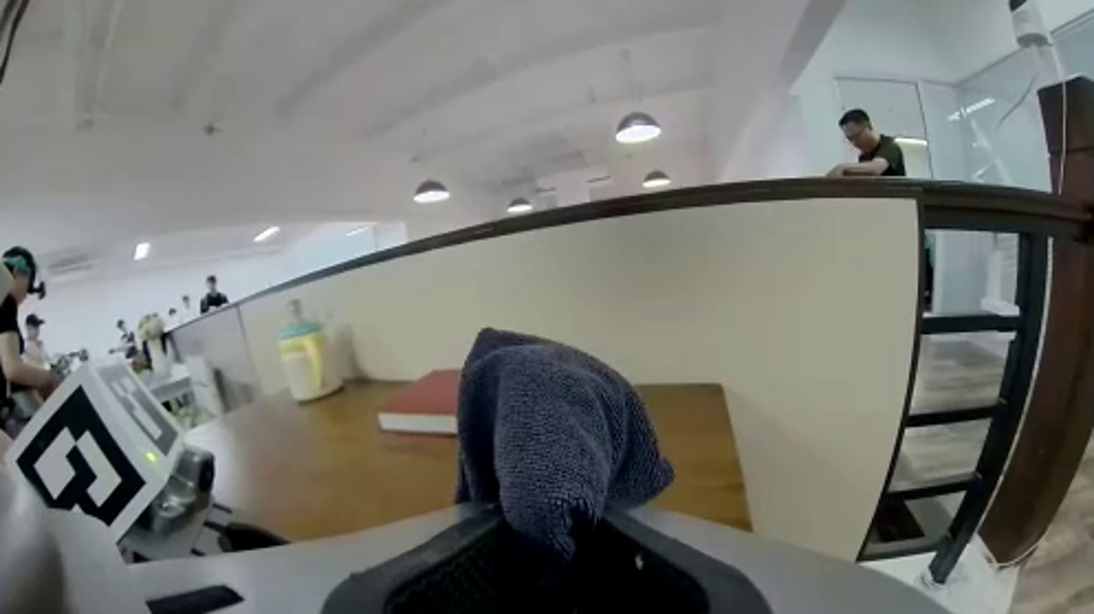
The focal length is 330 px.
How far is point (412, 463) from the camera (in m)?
0.36
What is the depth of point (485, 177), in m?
5.76
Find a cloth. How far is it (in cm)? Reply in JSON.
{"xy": [560, 441], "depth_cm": 9.4}
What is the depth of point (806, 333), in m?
0.38
